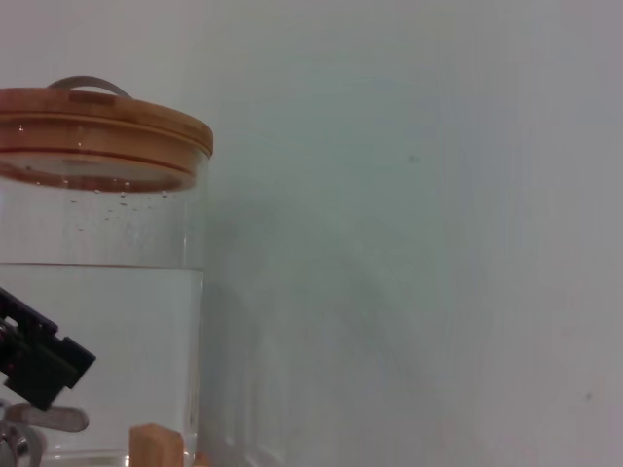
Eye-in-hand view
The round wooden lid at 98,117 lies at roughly thirty-three centimetres from the camera.
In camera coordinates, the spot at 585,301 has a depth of thirty-six centimetres.
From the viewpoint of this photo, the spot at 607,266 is thirty-five centimetres away.
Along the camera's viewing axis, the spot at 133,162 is thirty-four centimetres out.
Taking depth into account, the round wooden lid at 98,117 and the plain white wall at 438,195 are twenty-two centimetres apart.
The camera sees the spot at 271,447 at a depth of forty-five centimetres.
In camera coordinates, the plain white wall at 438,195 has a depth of forty centimetres.
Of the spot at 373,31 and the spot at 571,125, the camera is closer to the spot at 571,125.
